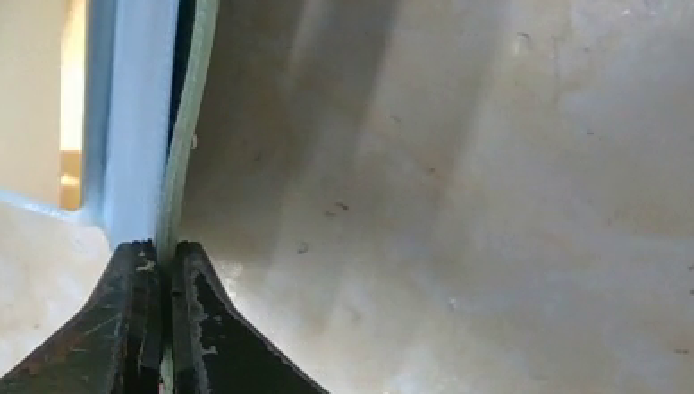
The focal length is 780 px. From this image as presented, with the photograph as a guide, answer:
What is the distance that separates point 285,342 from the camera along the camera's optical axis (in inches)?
7.29

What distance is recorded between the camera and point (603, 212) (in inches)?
5.36

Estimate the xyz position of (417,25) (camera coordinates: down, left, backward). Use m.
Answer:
(-0.031, -0.012, -0.143)

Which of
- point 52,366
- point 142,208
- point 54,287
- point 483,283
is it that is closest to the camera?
point 52,366

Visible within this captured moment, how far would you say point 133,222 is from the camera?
0.590ft

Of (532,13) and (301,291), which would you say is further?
(301,291)

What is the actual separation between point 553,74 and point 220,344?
73 millimetres

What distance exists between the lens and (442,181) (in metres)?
0.15

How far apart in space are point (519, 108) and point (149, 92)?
3.00 inches

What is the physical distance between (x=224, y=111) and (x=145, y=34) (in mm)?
26

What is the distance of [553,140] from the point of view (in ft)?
0.45

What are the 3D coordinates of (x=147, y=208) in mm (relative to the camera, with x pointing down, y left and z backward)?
(3, 46, -173)

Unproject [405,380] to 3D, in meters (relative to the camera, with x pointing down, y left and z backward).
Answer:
(0.038, -0.011, -0.169)

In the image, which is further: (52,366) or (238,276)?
(238,276)

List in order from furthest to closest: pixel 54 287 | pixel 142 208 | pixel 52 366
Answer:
pixel 54 287
pixel 142 208
pixel 52 366

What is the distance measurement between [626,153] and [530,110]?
1.6 centimetres

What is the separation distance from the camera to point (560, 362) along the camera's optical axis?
14.9 cm

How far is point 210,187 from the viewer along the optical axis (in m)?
0.18

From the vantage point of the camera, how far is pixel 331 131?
161 millimetres

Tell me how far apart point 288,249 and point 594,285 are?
6.4 cm

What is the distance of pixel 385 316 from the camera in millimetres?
167

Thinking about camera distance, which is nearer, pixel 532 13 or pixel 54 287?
pixel 532 13

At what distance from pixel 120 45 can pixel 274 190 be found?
0.05 m
